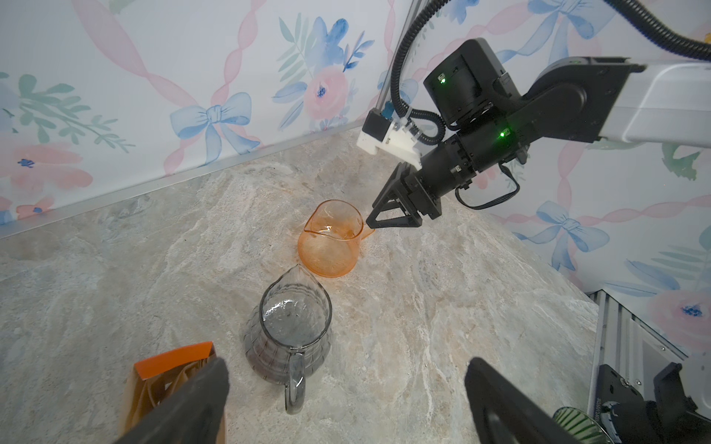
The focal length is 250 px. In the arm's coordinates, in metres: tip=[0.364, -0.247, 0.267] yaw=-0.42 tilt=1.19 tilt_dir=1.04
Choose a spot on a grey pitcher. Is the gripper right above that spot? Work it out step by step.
Grey pitcher: pixel (290, 355)
Where the gripper would land: (290, 427)
Gap right in the picture ≈ -0.014 m
Gap up in the picture ≈ 0.051 m
Picture right, in the arm's axes = (cos(yaw), sin(yaw)) = (cos(-0.42), sin(-0.42)) = (0.913, -0.408)
Picture up, in the arm's axes = (-sin(yaw), cos(yaw)) = (0.408, 0.913)
Move = gap right × picture right + gap up × picture up = -0.014 × (0.913, -0.408) + 0.051 × (0.408, 0.913) = (0.008, 0.052) m
Target = tip + move = (0.364, -0.247) + (0.008, 0.052) = (0.372, -0.195) m
Distance to move = √(0.008² + 0.052²) = 0.053 m
Lined up (within 0.02 m)? 0.053 ≥ 0.02, so no
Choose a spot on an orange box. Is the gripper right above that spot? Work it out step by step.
Orange box: pixel (159, 375)
Where the gripper would land: (290, 427)
Gap right in the picture ≈ -0.114 m
Gap up in the picture ≈ 0.024 m
Picture right, in the arm's axes = (cos(yaw), sin(yaw)) = (cos(-0.42), sin(-0.42)) = (0.913, -0.408)
Picture up, in the arm's axes = (-sin(yaw), cos(yaw)) = (0.408, 0.913)
Move = gap right × picture right + gap up × picture up = -0.114 × (0.913, -0.408) + 0.024 × (0.408, 0.913) = (-0.094, 0.068) m
Target = tip + move = (0.364, -0.247) + (-0.094, 0.068) = (0.270, -0.179) m
Distance to move = √((-0.094)² + 0.068²) = 0.116 m
Lined up (within 0.02 m)? 0.116 ≥ 0.02, so no
